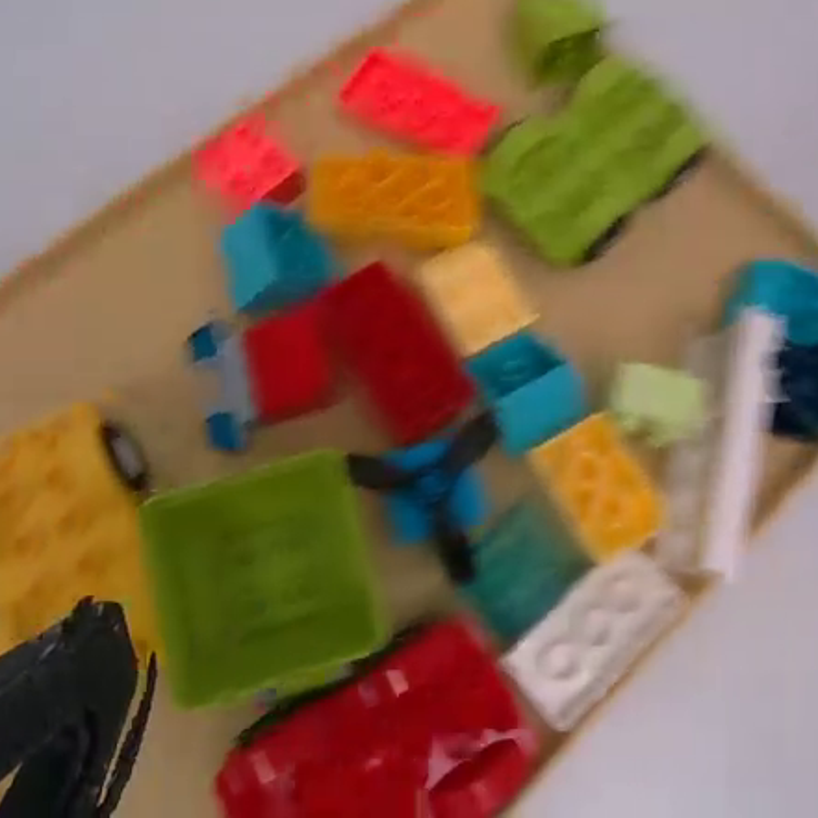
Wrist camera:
Q1. Give me the width of the yellow-orange block located at (598, 485), please. Roughly is fine.
A1. ~4 centimetres

Q2. Give me the width of the white block located at (594, 635), please. Roughly is fine.
A2. ~3 centimetres

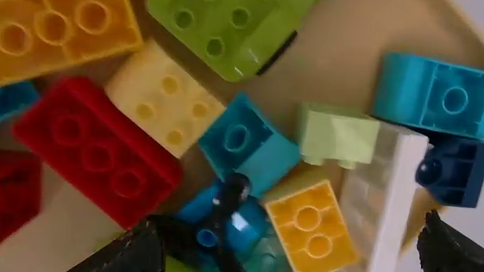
Q3. Give me the width of the pale yellow block located at (165, 98), please. Roughly is fine.
A3. ~3 centimetres

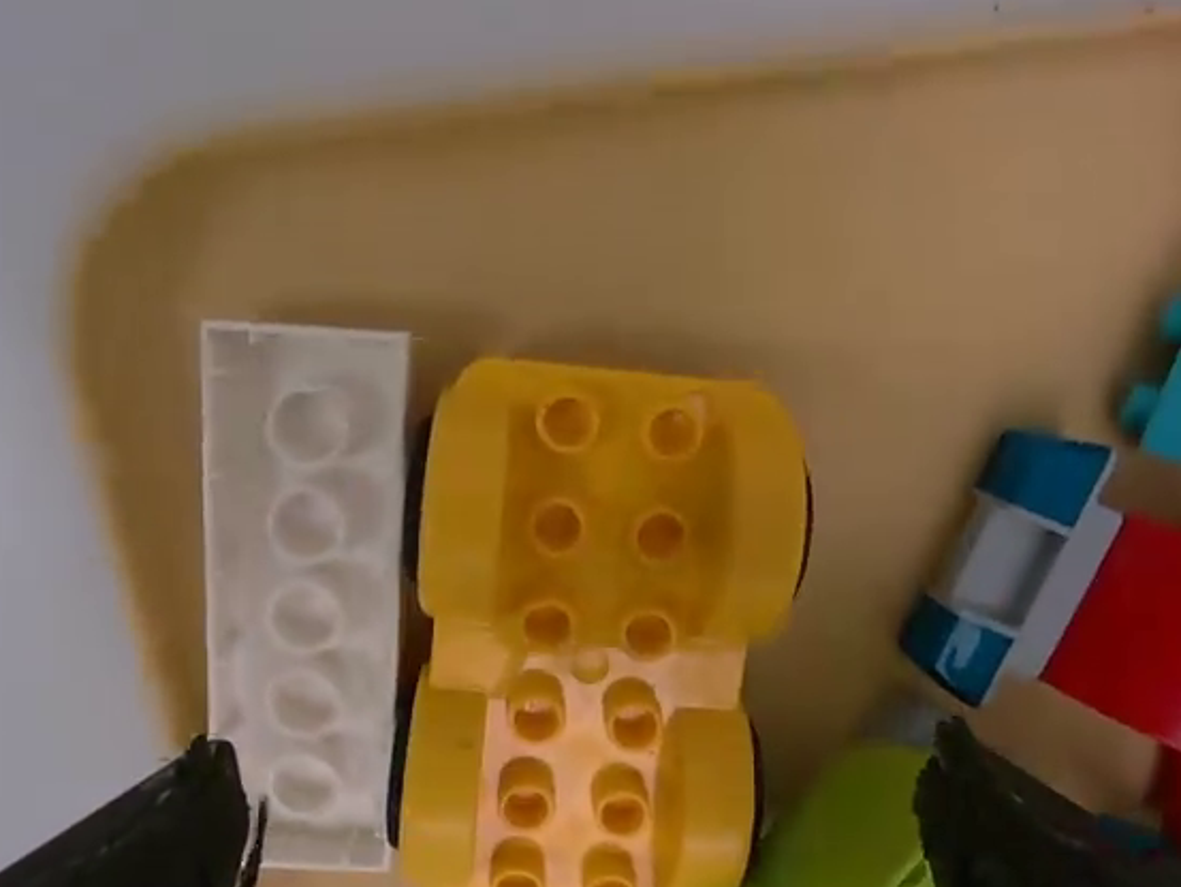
Q4. Give me the width of the long white block located at (308, 584), please. Roughly is fine.
A4. ~3 centimetres

